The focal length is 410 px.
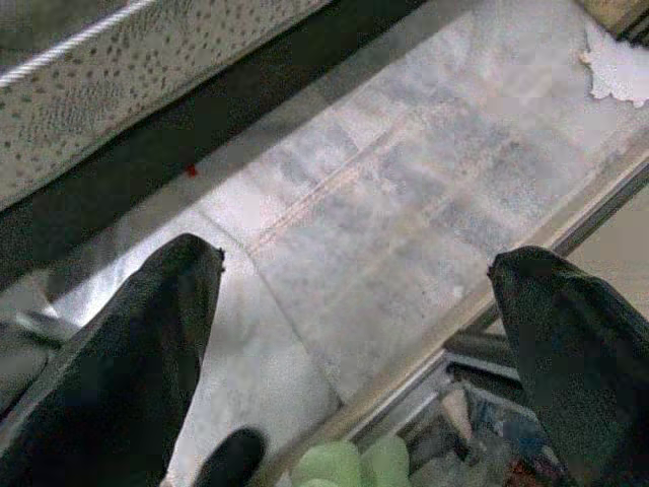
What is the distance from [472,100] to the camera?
0.800 m

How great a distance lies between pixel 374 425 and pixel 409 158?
45.8 centimetres

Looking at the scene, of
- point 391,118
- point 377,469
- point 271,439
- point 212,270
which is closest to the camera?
point 212,270

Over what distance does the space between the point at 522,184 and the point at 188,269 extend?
815 mm

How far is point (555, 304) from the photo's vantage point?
0.077 meters

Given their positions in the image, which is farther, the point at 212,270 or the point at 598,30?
the point at 598,30

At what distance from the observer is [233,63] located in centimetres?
54.0

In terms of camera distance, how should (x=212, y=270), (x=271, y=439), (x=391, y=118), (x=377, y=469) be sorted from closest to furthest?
(x=212, y=270) → (x=377, y=469) → (x=271, y=439) → (x=391, y=118)

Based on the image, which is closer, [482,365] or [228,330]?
[482,365]

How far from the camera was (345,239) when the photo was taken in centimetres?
72.4

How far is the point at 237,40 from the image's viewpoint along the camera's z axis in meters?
0.503

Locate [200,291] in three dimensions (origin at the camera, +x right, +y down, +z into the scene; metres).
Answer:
(-0.026, 0.011, 0.088)

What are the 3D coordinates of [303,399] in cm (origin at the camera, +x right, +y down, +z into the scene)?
(-2.8, 25.7, 67.5)

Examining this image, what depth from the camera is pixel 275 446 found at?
65.8 cm

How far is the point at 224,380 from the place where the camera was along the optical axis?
2.185 ft

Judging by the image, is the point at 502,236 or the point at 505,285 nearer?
the point at 505,285

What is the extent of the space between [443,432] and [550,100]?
659 mm

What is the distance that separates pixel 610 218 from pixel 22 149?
78.0 centimetres

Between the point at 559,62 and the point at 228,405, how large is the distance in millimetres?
901

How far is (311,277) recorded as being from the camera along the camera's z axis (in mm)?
706

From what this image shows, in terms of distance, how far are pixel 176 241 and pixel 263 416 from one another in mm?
641

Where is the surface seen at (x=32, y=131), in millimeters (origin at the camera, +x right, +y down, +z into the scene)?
(-292, -112, 422)

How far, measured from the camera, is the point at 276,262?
706 mm
